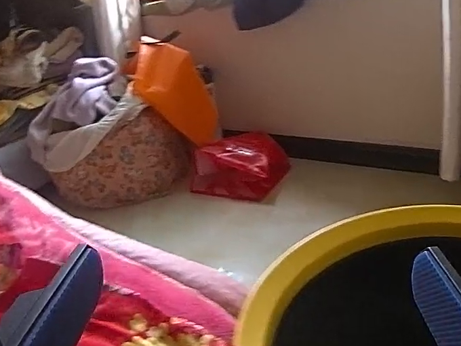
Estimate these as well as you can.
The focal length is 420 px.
- the yellow-rimmed trash bin @ x=334, y=338 z-depth: 31 cm
- the red bag @ x=244, y=167 camera depth: 148 cm
- true distance the floral laundry basket @ x=142, y=157 to the red bag @ x=244, y=167: 38 cm
